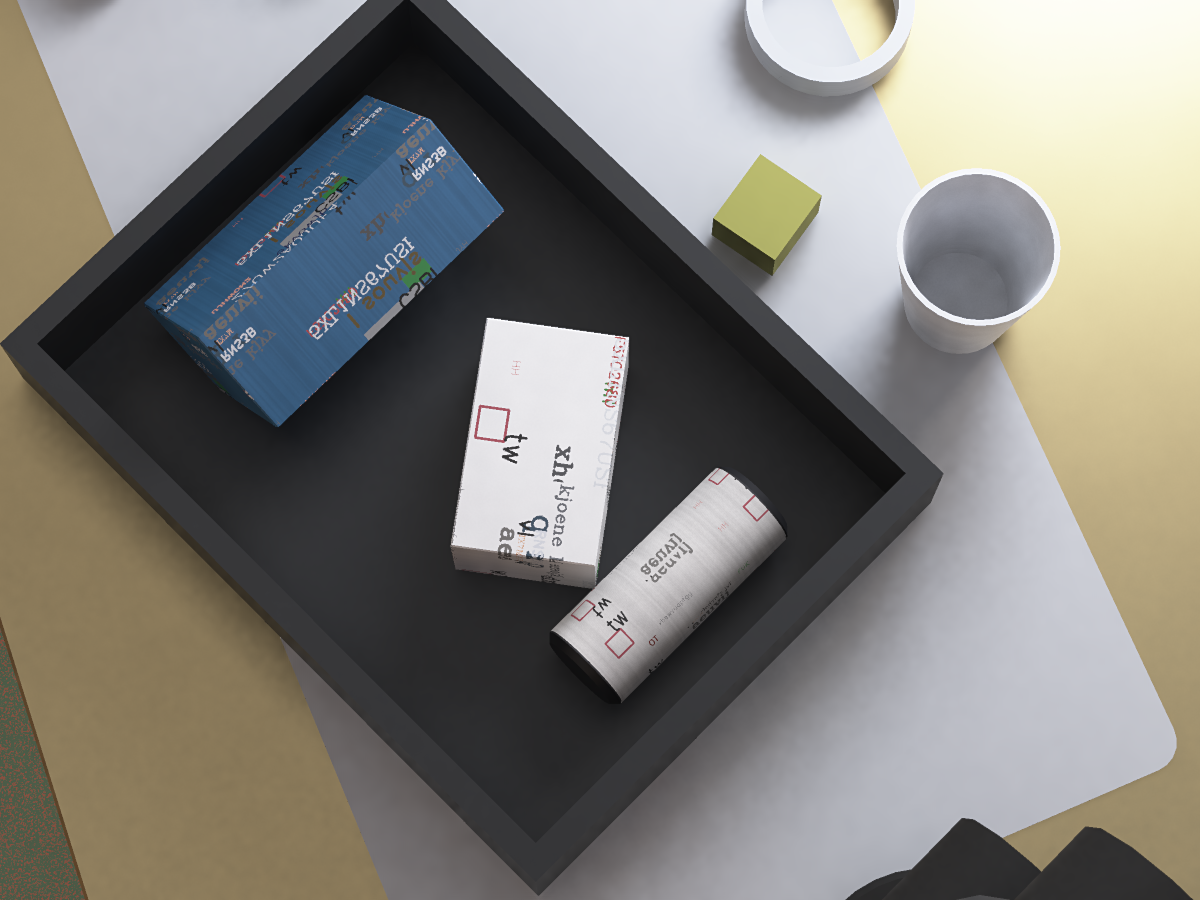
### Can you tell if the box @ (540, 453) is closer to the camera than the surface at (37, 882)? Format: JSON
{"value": true}

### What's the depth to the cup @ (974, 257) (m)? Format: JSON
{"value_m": 1.89}

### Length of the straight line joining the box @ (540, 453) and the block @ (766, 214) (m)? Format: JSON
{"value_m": 0.19}

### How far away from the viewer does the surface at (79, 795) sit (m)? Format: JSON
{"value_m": 1.83}

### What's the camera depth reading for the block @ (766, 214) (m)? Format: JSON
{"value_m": 1.87}

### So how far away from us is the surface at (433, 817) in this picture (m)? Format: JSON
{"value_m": 1.83}

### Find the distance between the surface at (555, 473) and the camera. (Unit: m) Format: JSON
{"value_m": 1.80}

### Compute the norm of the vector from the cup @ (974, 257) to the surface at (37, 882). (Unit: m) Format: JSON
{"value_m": 0.94}

